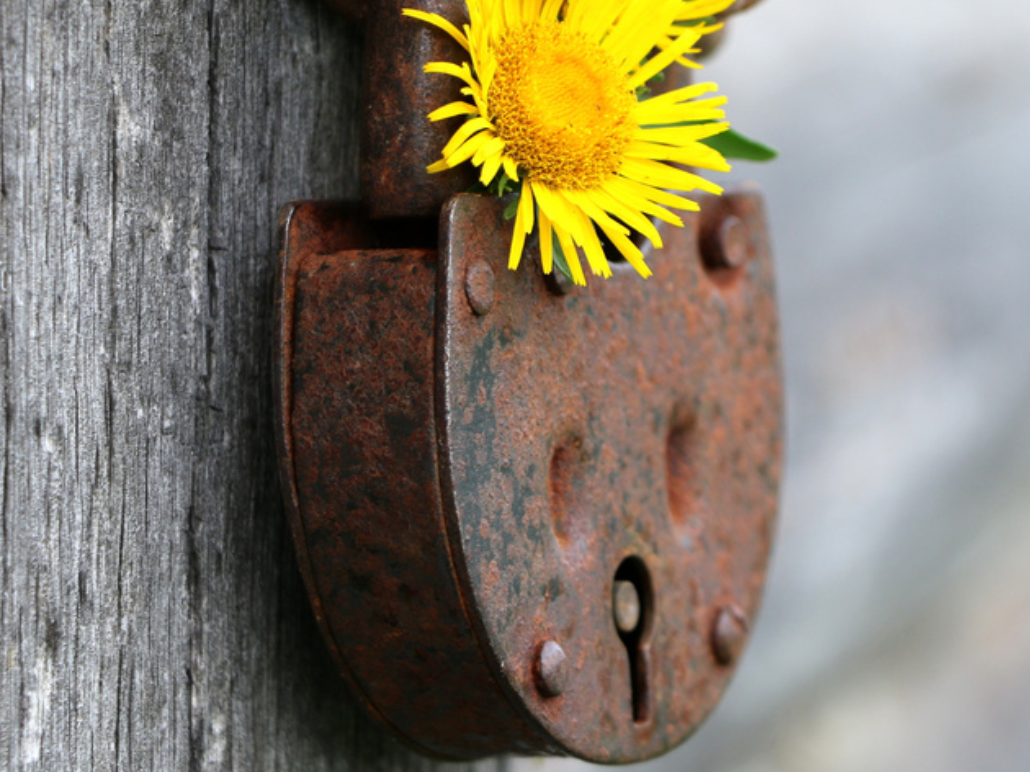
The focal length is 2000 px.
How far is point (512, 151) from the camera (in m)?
0.241
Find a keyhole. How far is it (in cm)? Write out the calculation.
Location: (635, 630)
Edges: (630, 556), (643, 722)
Span in pixels = sqrt((643 - 630)^2 + (722 - 556)^2) = 167 px
True span ≈ 2.2 cm
Depth = focal length * true span / span in pixels = 2000 * 2.2 / 167 = 26.3 cm
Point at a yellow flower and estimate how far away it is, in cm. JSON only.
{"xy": [577, 100], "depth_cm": 24.2}
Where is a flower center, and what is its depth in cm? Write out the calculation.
Location: (561, 105)
Edges: (523, 23), (597, 185)
Span in pixels = sqrt((597 - 523)^2 + (185 - 23)^2) = 178 px
True span ≈ 2.2 cm
Depth = focal length * true span / span in pixels = 2000 * 2.2 / 178 = 24.7 cm
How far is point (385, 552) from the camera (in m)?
0.238
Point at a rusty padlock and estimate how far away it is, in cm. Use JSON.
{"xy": [519, 417], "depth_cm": 24.7}
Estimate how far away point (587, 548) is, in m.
0.259
